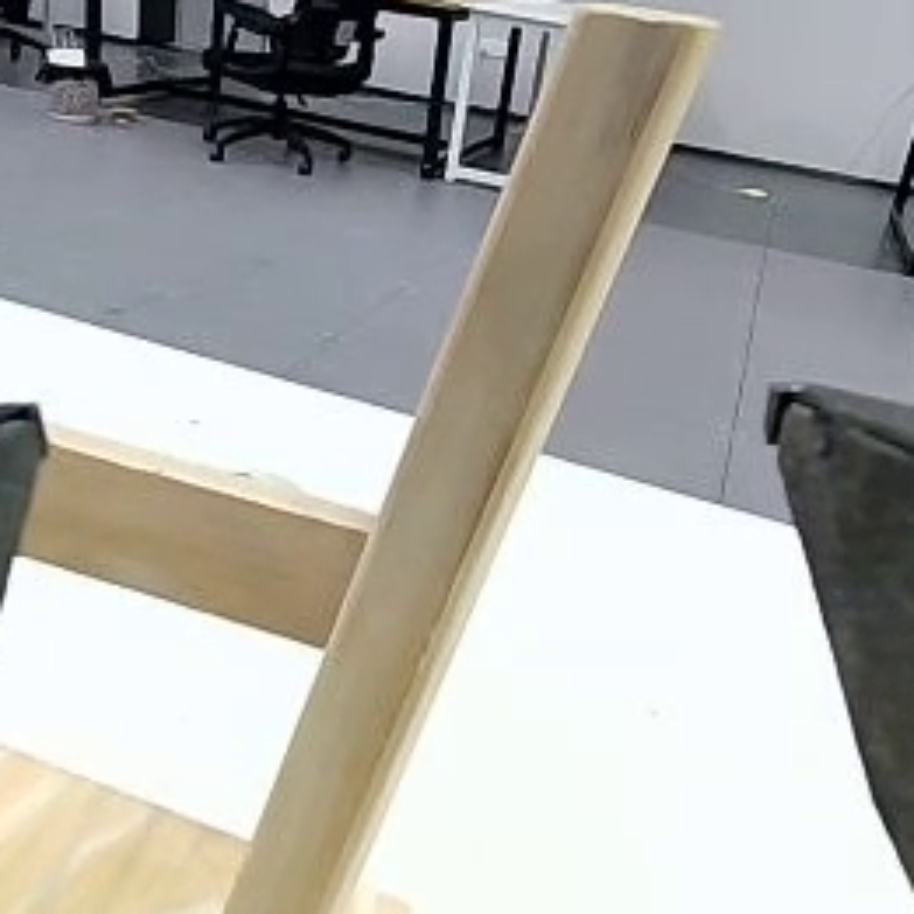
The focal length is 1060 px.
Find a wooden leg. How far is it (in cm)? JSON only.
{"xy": [590, 159], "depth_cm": 14.5}
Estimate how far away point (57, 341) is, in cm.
53.6
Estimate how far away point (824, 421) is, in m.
0.090
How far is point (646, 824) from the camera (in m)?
0.295
